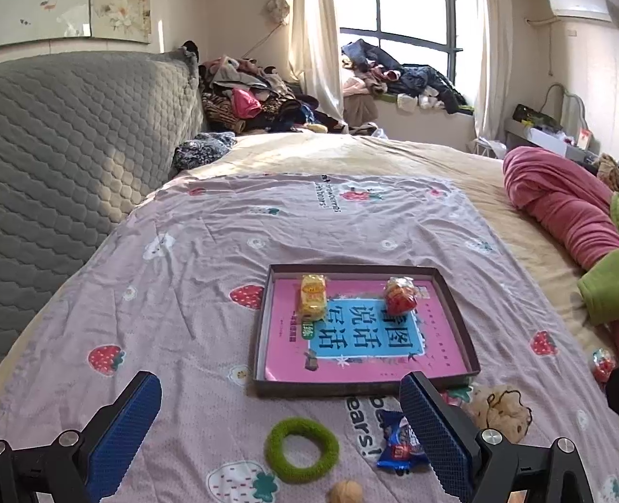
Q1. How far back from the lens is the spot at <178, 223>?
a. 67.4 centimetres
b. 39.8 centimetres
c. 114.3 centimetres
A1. a

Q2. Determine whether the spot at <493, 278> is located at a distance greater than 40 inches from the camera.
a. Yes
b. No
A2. b

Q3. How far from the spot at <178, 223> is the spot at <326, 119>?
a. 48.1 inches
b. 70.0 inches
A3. b

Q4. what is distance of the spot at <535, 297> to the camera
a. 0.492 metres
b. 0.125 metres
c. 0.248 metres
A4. a

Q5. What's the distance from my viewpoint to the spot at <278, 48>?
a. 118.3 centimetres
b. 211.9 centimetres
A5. b

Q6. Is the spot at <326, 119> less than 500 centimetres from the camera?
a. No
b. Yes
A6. b

